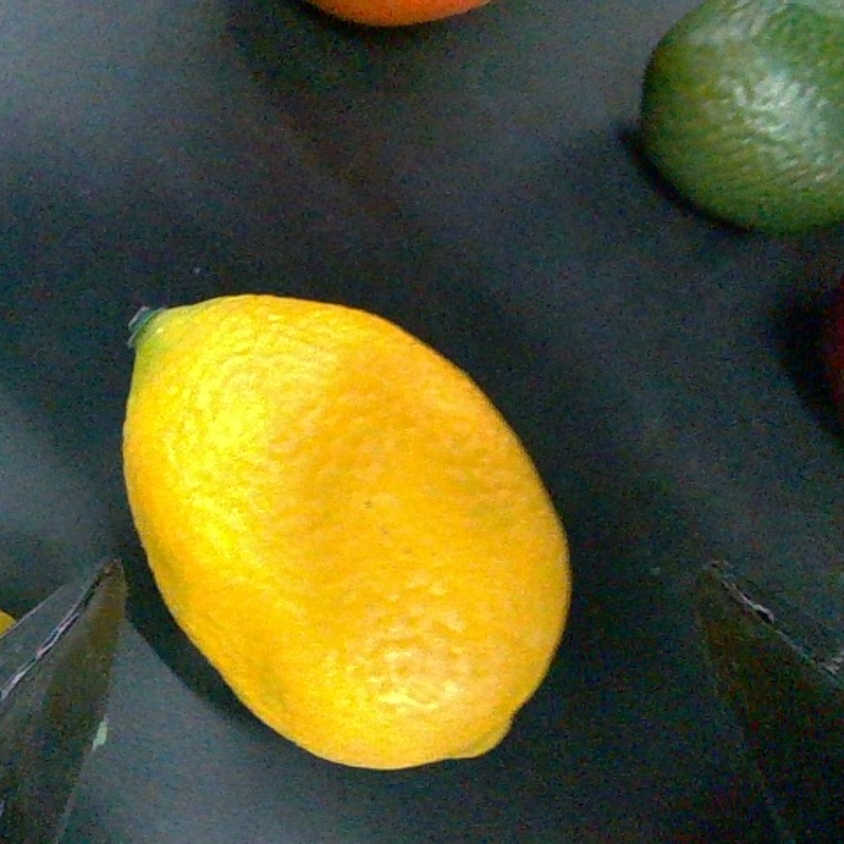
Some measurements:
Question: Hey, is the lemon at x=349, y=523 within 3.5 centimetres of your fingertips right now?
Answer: yes

